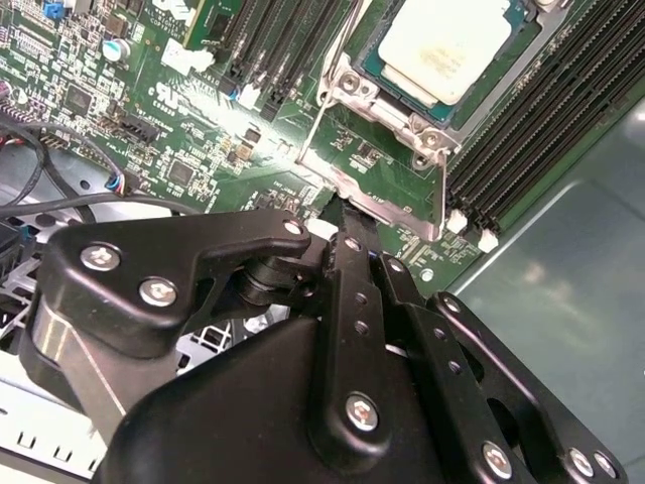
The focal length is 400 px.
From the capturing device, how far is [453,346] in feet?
0.306

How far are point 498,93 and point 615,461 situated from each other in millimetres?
147

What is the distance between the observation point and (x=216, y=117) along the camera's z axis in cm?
19.4

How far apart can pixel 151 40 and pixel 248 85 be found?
0.170 ft

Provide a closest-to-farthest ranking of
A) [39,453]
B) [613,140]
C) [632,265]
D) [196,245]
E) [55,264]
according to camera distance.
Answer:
1. [55,264]
2. [196,245]
3. [632,265]
4. [613,140]
5. [39,453]

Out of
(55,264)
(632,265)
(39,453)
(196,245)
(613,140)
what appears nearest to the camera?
(55,264)

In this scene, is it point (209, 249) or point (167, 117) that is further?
point (167, 117)

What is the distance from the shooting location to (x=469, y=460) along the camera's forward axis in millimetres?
63

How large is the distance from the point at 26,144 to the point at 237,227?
179mm

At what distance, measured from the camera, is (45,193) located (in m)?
0.222

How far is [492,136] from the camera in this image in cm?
18.8

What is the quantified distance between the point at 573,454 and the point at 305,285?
0.236 feet

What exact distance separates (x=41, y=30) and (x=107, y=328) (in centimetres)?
18.3

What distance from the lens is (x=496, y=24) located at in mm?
160

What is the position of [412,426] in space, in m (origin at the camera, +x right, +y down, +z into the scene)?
(0.017, 0.034, 0.073)

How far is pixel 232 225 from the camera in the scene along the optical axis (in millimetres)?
101

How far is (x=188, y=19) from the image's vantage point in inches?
6.81

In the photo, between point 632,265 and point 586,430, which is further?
point 632,265

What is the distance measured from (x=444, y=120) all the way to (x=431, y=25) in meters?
0.040

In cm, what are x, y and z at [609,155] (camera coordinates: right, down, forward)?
(13.1, -3.8, 17.9)

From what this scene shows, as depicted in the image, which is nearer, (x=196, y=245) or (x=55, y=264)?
(x=55, y=264)

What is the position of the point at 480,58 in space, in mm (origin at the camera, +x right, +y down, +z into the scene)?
(67, -76, 166)

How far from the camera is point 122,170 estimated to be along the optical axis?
197 millimetres
